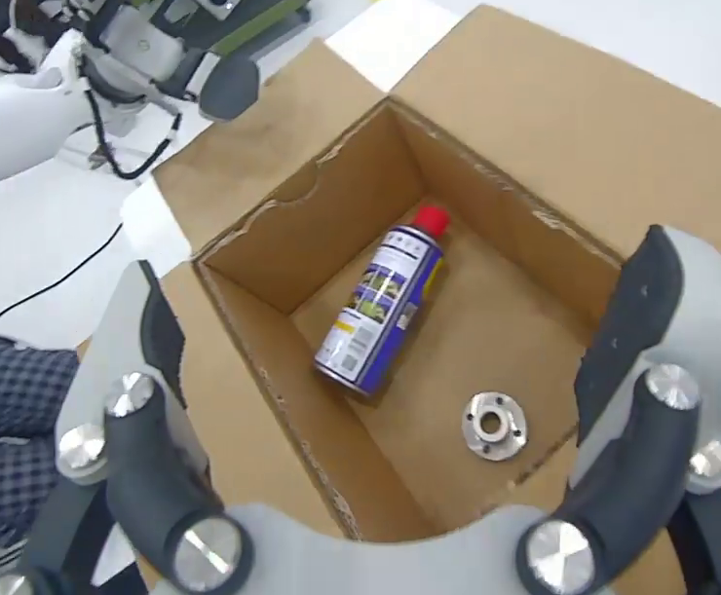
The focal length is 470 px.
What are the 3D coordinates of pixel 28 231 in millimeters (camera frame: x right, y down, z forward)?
(-1238, -245, 1780)

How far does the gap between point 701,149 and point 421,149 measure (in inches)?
9.46

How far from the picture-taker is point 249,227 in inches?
16.68

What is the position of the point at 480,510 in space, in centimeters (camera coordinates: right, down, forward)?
(9.9, 17.9, 40.3)

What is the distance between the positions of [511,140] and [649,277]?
10.72 inches

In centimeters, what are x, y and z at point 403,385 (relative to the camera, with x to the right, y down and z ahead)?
(4.0, 8.6, 46.8)

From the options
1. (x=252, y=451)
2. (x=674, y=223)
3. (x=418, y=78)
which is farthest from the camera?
(x=418, y=78)

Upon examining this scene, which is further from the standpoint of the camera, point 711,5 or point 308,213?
point 711,5

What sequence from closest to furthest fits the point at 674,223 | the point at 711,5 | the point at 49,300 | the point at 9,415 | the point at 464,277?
1. the point at 674,223
2. the point at 464,277
3. the point at 9,415
4. the point at 711,5
5. the point at 49,300

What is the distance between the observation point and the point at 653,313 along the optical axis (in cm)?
8.1

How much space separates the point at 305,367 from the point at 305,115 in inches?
9.31

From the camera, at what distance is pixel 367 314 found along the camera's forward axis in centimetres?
43.4

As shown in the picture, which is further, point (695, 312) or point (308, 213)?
point (308, 213)

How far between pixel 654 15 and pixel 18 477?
193.7 cm

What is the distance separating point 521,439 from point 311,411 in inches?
7.14

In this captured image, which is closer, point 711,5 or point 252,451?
point 252,451

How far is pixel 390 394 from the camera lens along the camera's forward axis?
0.47 meters

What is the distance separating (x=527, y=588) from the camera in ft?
0.19

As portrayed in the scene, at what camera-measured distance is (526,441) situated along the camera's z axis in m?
0.41

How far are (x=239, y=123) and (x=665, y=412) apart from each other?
0.46 meters

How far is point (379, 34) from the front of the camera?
0.67 m

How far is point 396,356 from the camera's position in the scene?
1.581ft

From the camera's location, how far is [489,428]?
41.9cm
